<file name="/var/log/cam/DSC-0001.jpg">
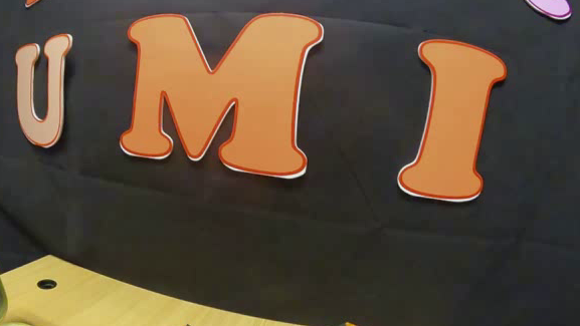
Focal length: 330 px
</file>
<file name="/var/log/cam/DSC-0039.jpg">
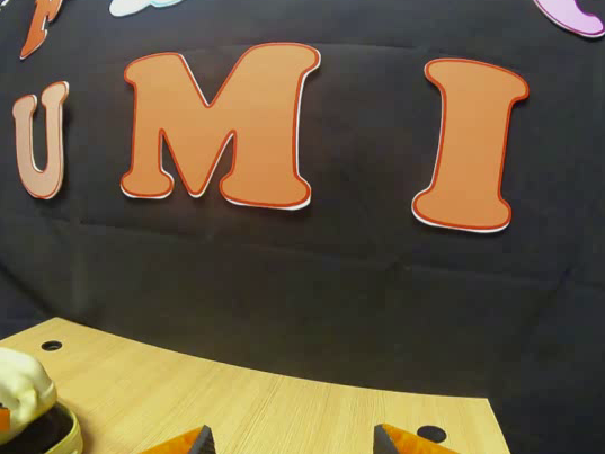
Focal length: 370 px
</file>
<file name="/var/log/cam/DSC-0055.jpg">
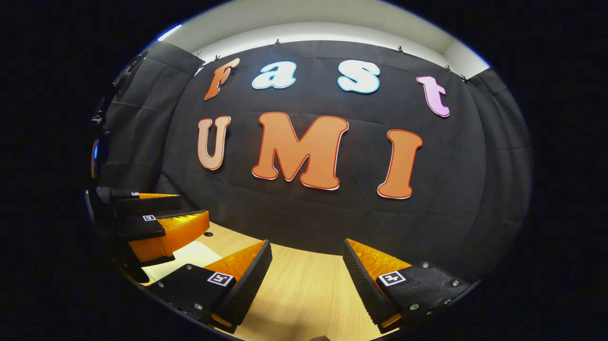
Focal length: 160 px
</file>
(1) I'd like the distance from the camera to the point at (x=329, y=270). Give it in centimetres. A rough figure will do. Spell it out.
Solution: fifty centimetres
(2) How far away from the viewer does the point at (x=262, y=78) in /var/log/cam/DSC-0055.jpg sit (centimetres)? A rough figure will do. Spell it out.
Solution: fifty-eight centimetres
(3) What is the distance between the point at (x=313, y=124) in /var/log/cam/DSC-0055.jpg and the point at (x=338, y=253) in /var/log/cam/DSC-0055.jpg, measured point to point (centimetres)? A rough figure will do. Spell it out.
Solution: sixty-four centimetres
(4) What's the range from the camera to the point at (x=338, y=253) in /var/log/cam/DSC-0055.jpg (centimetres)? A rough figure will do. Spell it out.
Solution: sixty centimetres
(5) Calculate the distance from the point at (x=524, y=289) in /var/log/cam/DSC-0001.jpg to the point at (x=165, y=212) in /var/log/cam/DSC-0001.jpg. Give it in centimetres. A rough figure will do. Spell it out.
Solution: seventy-seven centimetres
